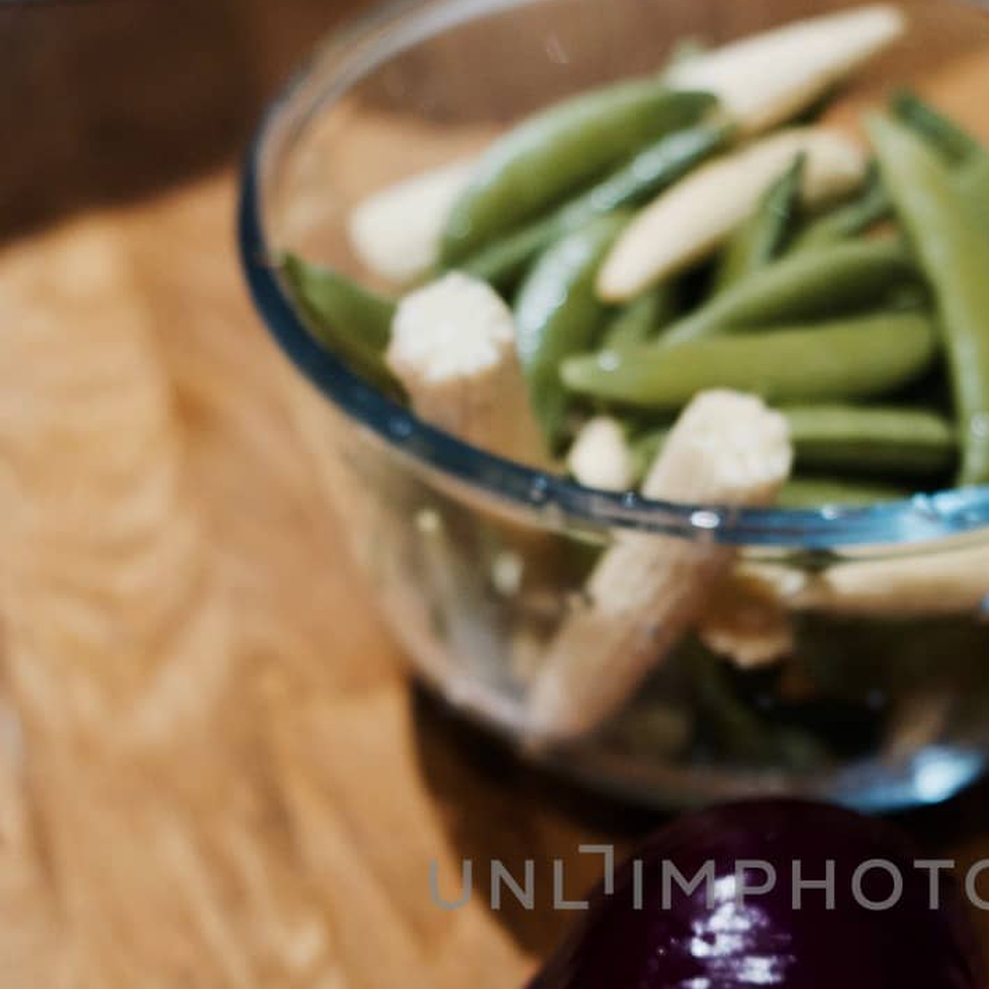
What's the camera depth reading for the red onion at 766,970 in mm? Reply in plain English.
The depth is 518 millimeters.
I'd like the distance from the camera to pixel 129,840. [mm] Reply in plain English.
About 621 millimeters from the camera.
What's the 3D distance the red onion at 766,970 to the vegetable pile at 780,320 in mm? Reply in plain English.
Just about 154 millimeters.
